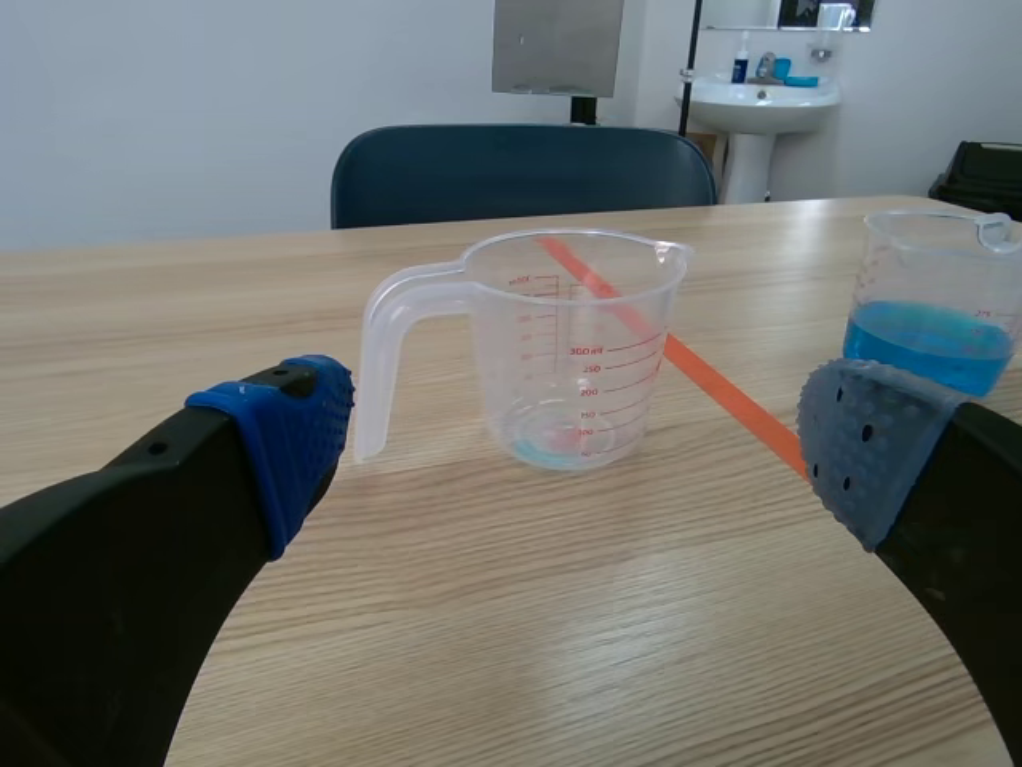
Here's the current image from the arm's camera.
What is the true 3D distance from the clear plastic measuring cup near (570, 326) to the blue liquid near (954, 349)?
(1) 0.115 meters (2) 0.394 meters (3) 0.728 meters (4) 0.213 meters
(4)
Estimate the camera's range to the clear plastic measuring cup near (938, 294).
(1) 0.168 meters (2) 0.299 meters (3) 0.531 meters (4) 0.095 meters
(2)
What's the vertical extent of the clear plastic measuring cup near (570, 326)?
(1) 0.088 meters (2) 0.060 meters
(1)
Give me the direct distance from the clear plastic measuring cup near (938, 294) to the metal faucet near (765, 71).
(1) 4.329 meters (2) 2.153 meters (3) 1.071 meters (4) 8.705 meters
(2)
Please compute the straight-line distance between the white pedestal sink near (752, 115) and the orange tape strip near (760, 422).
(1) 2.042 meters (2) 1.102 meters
(1)
